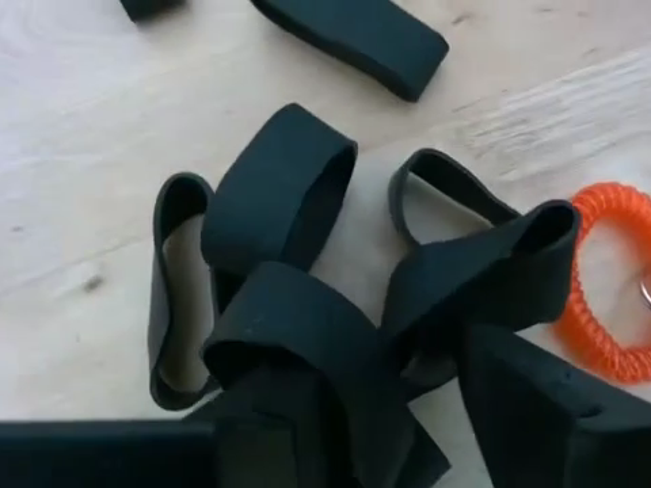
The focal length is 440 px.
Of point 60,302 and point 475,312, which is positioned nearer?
point 475,312

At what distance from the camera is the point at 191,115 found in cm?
13.4

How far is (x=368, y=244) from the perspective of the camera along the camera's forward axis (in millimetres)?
125

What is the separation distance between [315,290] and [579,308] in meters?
0.08

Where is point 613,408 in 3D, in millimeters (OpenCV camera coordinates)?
(40, 23, 57)

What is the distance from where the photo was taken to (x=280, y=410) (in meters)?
0.06

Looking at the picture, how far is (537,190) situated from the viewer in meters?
0.13

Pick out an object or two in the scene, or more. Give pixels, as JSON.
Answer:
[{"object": "orange coil ring", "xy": [632, 278]}]

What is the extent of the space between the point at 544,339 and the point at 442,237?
4.0 cm

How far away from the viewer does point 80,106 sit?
13.5 centimetres

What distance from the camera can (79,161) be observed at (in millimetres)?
131

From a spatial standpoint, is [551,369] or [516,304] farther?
[516,304]

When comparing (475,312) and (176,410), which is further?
(176,410)

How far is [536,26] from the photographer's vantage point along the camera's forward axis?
139 mm

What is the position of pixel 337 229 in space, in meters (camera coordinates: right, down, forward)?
(0.004, -0.004, 0.126)

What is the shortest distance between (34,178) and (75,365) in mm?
54

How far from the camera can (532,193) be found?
128 millimetres
